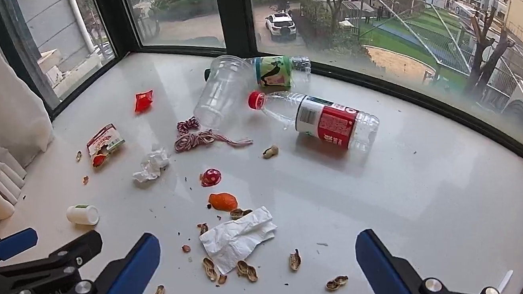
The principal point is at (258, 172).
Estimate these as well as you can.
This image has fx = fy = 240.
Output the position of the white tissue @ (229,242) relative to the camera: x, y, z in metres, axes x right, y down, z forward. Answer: (-0.033, 0.090, 0.290)
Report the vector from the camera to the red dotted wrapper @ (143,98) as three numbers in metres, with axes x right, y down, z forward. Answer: (-0.262, -0.163, 0.505)
